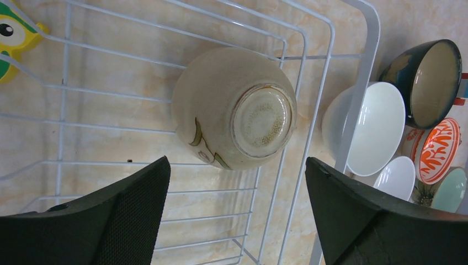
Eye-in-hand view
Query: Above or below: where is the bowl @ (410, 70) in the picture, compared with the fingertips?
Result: In the picture, the bowl @ (410, 70) is above the fingertips.
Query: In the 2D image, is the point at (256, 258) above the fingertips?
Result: No.
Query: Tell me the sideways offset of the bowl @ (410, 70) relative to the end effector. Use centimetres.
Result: Should be 22.1 cm to the right.
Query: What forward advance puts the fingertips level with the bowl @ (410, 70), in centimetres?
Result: Around 17.6 cm to go.
